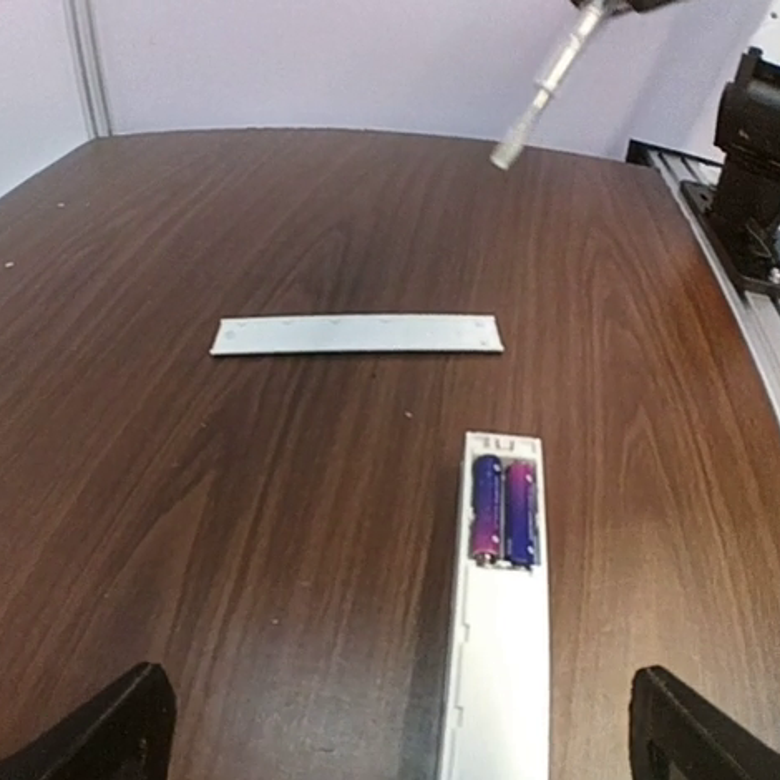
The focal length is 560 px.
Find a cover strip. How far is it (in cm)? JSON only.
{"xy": [355, 332], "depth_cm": 29.0}
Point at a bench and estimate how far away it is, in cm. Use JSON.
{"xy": [100, 417], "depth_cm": 24.8}
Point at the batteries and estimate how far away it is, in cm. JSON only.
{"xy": [505, 513], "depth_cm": 19.1}
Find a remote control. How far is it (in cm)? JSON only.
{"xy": [500, 666], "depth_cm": 14.9}
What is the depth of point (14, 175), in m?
0.53
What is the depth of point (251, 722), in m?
0.15
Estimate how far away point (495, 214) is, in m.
0.40
